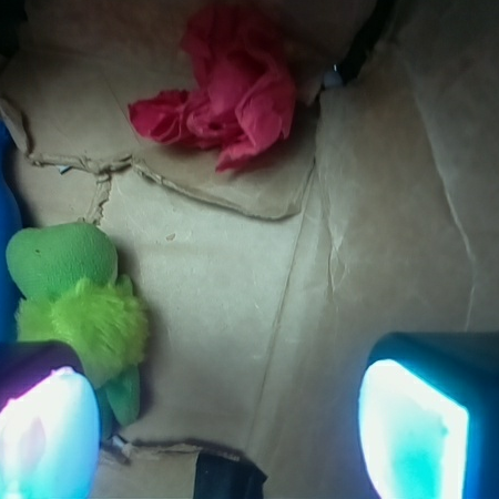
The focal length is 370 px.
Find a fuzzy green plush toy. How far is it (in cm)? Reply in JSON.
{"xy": [77, 304], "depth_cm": 12.0}
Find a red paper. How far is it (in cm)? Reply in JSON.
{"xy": [237, 113], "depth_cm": 12.3}
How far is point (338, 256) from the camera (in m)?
0.14
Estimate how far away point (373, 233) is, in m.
0.13
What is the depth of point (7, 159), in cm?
16.6
